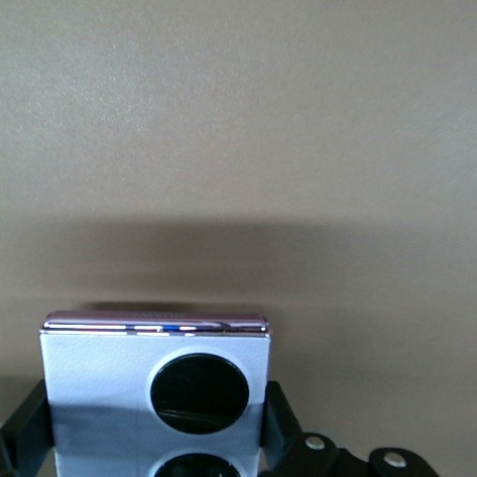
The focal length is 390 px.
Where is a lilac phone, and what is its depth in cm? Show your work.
Pixel: (157, 393)
Edge pixels: (48, 397), (263, 397)
Span in pixels = 263 - 48 = 215 px
Actual span ~ 7.2 cm
Distance from the camera = focal length * actual span / span in pixels = 390 * 7.2 / 215 = 13.1 cm
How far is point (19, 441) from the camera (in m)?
0.117
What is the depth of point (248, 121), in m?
0.151
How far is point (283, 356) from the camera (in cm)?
17.0
